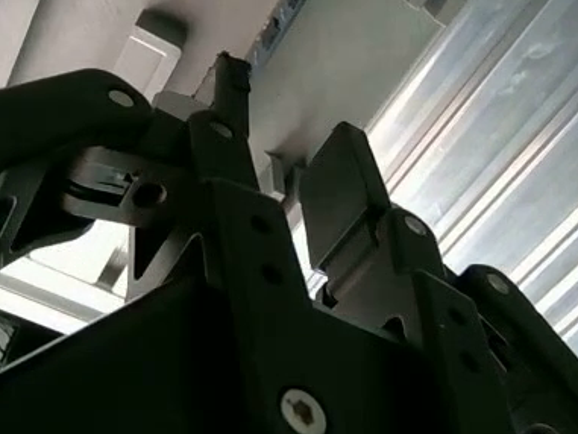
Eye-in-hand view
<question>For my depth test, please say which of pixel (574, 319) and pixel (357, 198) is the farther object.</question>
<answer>From the camera's viewpoint, the farther of pixel (574, 319) and pixel (357, 198) is pixel (574, 319).</answer>
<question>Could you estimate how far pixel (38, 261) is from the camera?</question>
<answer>The z-distance from the camera to pixel (38, 261) is 263 millimeters.</answer>
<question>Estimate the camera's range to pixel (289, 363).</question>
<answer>Pixel (289, 363) appears at a camera distance of 73 millimeters.</answer>
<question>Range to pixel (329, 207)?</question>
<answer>Relative to the camera, pixel (329, 207) sits at a depth of 148 millimeters.</answer>
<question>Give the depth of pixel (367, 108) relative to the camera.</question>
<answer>Pixel (367, 108) has a depth from the camera of 221 millimeters.</answer>
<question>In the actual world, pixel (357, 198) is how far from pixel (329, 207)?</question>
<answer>A straight line from pixel (357, 198) to pixel (329, 207) would be 12 millimeters long.</answer>
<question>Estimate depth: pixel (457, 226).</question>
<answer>The depth at pixel (457, 226) is 261 millimeters.</answer>
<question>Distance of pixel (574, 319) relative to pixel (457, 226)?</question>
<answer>The distance separating pixel (457, 226) and pixel (574, 319) is roughly 85 millimeters.</answer>
